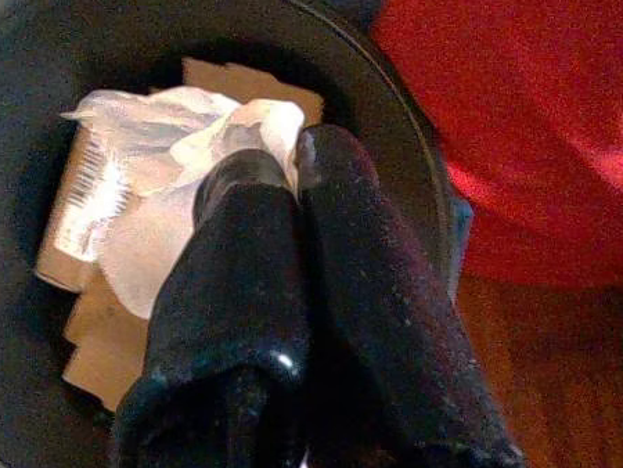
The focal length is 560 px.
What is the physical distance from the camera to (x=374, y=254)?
63mm

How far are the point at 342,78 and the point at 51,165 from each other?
0.22 metres

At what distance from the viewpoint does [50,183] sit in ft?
1.30

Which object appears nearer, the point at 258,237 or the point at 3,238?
the point at 258,237

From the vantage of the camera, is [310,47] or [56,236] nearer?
[310,47]

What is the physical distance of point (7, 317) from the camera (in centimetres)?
37.0

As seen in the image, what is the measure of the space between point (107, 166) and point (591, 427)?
0.56 m

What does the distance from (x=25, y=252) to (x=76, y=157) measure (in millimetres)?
81

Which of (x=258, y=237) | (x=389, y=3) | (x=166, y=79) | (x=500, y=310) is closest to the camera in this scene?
(x=258, y=237)

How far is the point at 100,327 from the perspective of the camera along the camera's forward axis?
403mm

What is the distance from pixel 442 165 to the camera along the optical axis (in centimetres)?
29.8

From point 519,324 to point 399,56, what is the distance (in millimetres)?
419

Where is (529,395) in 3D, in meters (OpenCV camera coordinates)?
(0.231, 0.172, 0.622)

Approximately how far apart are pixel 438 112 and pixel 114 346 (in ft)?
0.90

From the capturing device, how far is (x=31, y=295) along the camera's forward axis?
1.300 ft

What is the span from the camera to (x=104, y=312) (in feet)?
1.34

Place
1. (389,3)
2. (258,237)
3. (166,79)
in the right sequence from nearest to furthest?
(258,237) < (389,3) < (166,79)

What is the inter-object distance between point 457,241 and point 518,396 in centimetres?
37.8

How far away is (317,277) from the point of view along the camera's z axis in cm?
6.2

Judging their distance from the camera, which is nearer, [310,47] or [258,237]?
[258,237]

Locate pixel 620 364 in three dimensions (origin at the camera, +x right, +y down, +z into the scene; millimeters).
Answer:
(331, 140, 631)

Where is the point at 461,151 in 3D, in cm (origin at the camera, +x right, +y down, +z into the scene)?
(7.9, -4.4, 30.0)

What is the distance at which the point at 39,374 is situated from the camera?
37.3cm
